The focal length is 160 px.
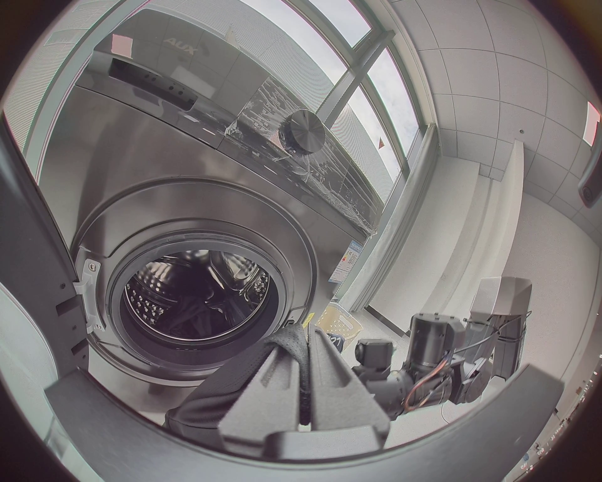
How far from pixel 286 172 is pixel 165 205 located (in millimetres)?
154

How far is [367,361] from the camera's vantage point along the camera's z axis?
137mm

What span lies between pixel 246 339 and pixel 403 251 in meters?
2.431

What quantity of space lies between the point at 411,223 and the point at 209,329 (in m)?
2.500

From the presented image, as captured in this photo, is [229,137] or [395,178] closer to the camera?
[229,137]

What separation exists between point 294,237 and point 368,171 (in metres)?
1.573

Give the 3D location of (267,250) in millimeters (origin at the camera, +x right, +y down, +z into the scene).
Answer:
(-52, 16, 254)

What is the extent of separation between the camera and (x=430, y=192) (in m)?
2.017

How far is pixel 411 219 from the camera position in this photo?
6.466ft

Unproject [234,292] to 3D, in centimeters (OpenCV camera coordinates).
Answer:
(-25.8, 20.2, 59.1)

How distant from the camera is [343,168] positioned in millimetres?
260

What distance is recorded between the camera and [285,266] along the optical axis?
0.289 metres

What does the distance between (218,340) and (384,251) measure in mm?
1840

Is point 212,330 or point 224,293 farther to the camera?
point 224,293

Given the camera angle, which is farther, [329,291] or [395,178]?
[395,178]

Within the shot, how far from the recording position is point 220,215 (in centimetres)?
19.3

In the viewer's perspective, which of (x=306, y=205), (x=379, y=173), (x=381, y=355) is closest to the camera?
(x=381, y=355)

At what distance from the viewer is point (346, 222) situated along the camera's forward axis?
12.41 inches

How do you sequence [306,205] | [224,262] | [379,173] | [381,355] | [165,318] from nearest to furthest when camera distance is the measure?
[381,355], [306,205], [165,318], [224,262], [379,173]

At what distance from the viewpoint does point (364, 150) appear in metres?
1.349

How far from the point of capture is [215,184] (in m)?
0.171

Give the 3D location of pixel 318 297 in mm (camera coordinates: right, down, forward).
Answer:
(41, 137, 375)

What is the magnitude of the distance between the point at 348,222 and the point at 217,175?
246 mm
